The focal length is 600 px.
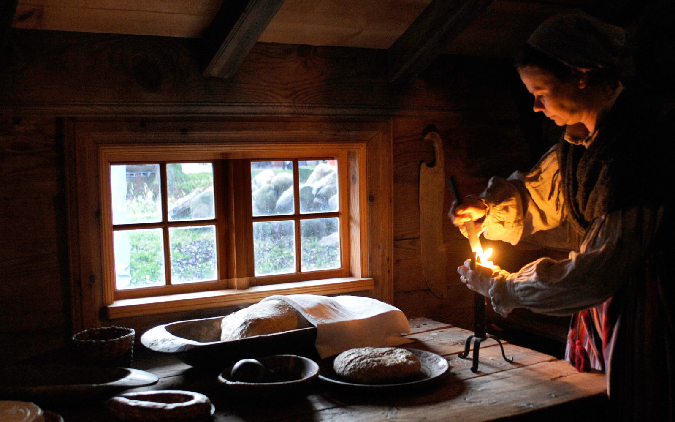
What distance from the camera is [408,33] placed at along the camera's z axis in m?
2.44

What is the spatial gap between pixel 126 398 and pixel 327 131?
138cm

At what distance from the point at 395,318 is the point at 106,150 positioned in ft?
4.05

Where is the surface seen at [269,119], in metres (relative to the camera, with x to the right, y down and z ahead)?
(-0.27, -0.37, 2.40)

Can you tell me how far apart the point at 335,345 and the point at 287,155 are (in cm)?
89

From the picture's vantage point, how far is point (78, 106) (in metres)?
2.06

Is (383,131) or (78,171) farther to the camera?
(383,131)

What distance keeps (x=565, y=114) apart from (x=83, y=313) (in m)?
1.72

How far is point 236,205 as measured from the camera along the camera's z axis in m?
2.47

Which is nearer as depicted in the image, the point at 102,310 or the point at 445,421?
the point at 445,421

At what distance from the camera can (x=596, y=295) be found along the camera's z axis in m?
1.59

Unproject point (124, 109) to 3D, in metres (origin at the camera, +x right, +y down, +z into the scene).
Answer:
(-0.77, -0.37, 2.13)

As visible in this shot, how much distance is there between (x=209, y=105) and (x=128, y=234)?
1.97ft

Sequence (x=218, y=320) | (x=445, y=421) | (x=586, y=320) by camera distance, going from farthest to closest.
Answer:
1. (x=218, y=320)
2. (x=586, y=320)
3. (x=445, y=421)

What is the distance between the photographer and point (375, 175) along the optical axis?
2620mm

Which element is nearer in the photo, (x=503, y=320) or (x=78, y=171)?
(x=78, y=171)

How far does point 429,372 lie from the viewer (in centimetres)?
188

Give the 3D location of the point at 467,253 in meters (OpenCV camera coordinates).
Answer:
(0.62, 0.20, 2.92)

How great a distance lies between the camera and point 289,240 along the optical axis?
8.61 ft

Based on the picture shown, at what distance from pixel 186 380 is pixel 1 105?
110 centimetres

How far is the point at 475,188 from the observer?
2.86m

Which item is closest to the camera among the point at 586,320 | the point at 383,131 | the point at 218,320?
the point at 586,320

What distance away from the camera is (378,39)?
2503 millimetres
